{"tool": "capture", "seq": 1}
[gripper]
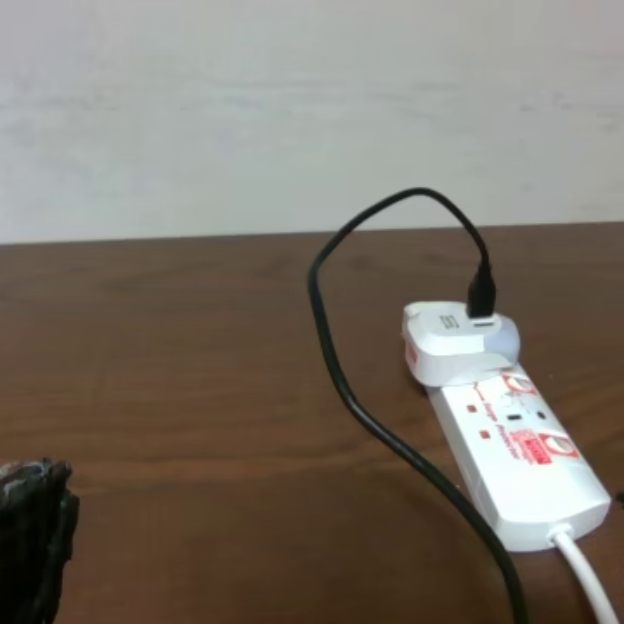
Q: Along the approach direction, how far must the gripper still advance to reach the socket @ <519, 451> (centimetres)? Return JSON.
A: {"result_cm": 16.8}
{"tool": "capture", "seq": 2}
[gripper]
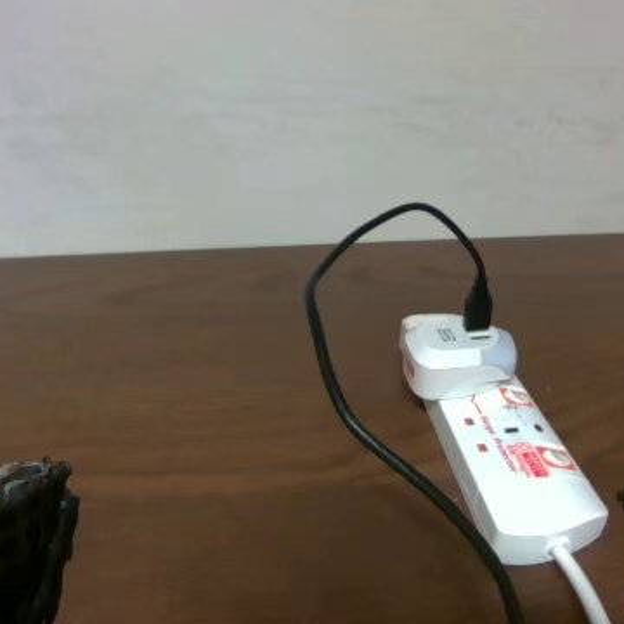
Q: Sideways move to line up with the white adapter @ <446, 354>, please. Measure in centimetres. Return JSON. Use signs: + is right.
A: {"right_cm": 6.2}
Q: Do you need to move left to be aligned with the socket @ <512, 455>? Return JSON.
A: {"result": false}
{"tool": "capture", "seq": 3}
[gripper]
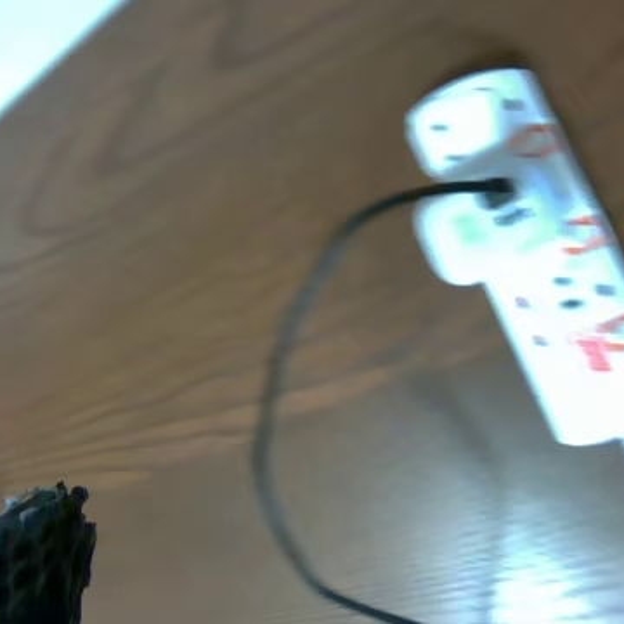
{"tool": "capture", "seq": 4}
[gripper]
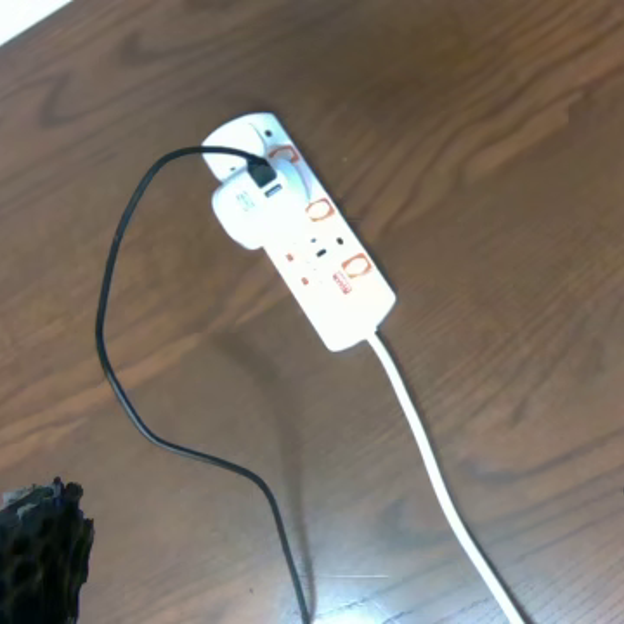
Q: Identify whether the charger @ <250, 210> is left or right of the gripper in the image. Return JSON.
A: {"result": "left"}
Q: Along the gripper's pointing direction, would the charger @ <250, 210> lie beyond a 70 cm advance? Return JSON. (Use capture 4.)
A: {"result": false}
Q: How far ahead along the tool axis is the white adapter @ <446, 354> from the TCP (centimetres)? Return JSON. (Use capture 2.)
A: {"result_cm": 23.0}
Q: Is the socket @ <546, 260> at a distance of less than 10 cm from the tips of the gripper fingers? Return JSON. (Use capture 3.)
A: {"result": false}
